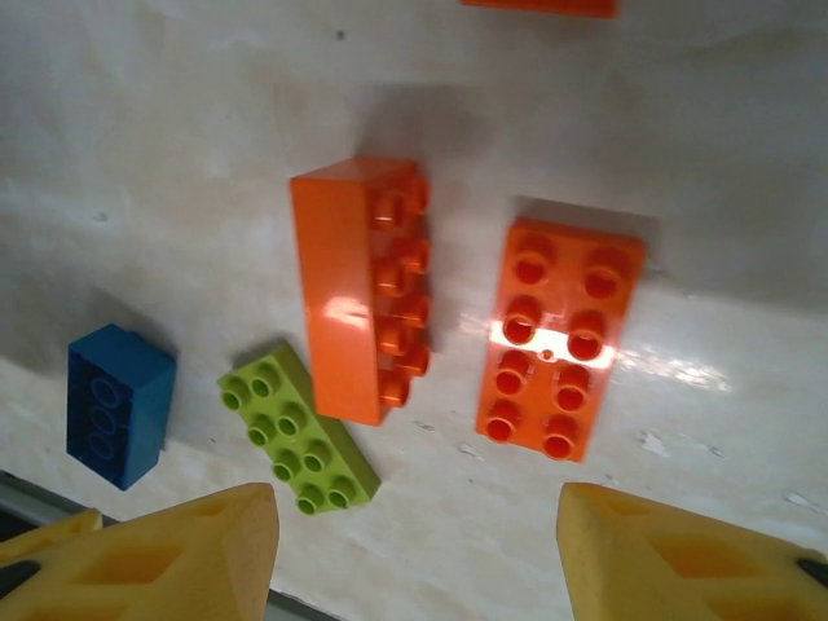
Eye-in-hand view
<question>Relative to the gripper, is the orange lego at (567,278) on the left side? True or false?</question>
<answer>false</answer>
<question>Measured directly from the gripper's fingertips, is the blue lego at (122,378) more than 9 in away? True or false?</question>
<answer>false</answer>
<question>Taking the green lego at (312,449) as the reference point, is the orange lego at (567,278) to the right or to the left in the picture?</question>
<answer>right</answer>
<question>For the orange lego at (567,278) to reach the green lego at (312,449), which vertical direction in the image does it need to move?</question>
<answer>down</answer>
